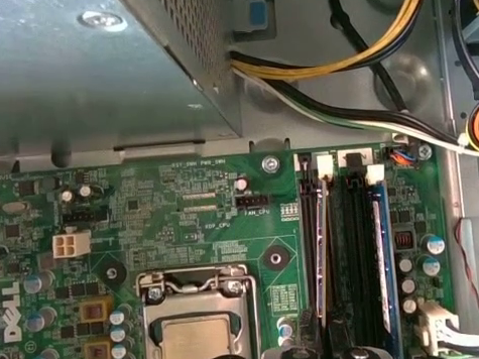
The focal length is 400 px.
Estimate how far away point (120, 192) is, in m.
0.18
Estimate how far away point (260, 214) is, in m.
0.19
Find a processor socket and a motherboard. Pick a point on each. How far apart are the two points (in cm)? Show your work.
Processor socket: at (197, 308), depth ≈ 17.8 cm
Motherboard: at (125, 274), depth ≈ 18.2 cm
Gap in the image plane ≈ 3.7 cm
Depth gap = 18.2 - 17.8 = 0.4 cm
Distance = sqrt(gap in the image plane^2 + depth gap^2) = sqrt(3.7^2 + 0.4^2) = 3.7 cm
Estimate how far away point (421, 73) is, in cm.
20.4
